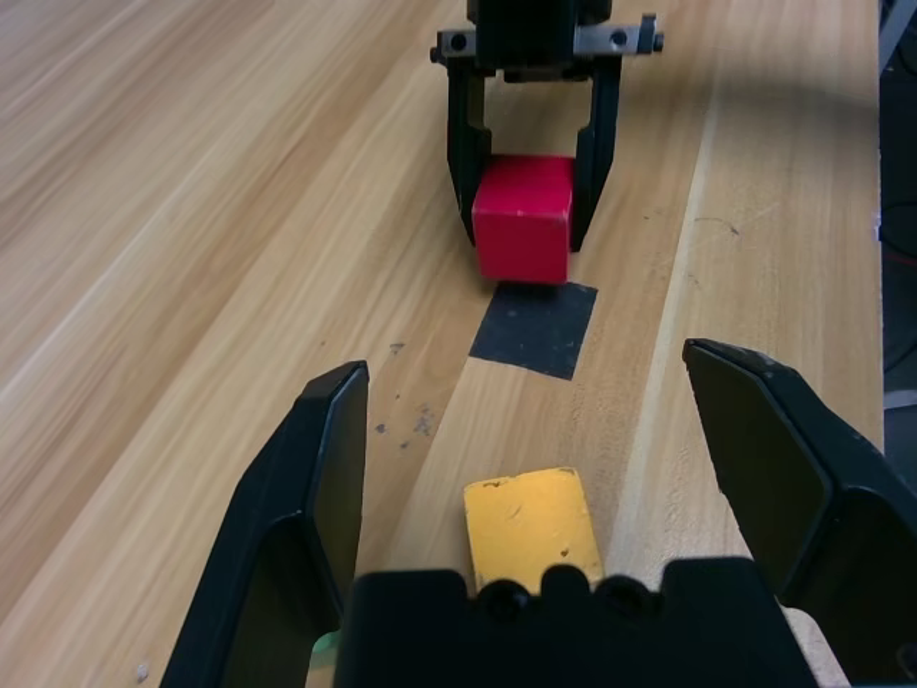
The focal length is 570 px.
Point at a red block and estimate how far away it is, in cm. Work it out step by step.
Location: (522, 224)
Edge pixels: (524, 155), (524, 283)
Size in the image = 283 − 155 = 128 px
Physical size ≈ 5.8 cm
Distance = focal length × physical size ÷ size in the image = 570 × 5.8 ÷ 128 = 25.8 cm
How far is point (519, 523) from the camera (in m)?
0.18
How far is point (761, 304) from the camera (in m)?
0.26
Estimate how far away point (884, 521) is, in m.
0.07
